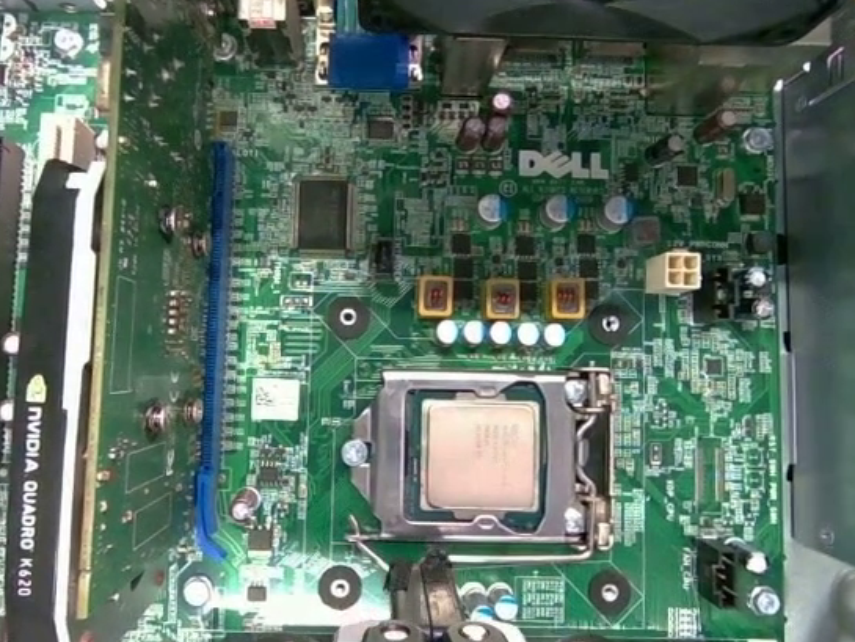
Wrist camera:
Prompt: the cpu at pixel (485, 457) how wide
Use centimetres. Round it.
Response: around 3 cm

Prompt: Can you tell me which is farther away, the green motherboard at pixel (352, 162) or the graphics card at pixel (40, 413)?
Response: the green motherboard

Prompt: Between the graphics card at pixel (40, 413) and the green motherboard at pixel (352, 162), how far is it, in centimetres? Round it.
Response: around 11 cm

